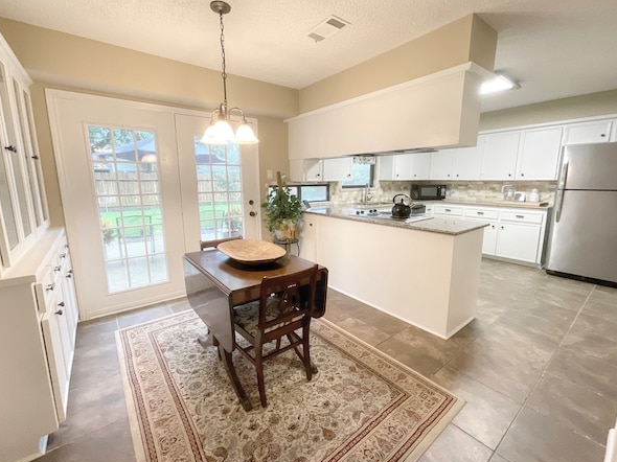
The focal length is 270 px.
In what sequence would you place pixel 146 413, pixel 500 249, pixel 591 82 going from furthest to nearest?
pixel 500 249, pixel 591 82, pixel 146 413

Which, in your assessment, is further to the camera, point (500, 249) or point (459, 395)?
point (500, 249)

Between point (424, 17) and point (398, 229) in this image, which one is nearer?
point (424, 17)

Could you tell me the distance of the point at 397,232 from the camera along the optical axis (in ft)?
8.56

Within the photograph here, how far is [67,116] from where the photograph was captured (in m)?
2.44

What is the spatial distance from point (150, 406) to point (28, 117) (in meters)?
2.46

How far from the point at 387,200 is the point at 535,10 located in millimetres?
3643

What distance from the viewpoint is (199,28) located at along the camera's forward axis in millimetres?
2102

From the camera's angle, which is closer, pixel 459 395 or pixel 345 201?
pixel 459 395

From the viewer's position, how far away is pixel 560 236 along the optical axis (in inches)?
146

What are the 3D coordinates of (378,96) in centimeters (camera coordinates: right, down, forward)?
(69, -132, 266)

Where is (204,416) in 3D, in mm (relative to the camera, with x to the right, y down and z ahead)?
(-613, 1095, 1651)

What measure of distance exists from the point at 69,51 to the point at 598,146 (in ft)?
18.3

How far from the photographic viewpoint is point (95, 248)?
2.72 m

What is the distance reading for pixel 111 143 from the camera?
2.65 metres

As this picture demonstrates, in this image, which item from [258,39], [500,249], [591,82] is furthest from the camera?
[500,249]

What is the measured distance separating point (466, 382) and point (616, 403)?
0.83 metres

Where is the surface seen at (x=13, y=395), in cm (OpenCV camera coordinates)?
(-140, 78, 132)

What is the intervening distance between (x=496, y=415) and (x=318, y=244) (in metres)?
2.38

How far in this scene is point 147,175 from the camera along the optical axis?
287 centimetres

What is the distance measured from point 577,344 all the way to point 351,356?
1892mm

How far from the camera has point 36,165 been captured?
7.38 ft

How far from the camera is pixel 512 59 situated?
2635mm
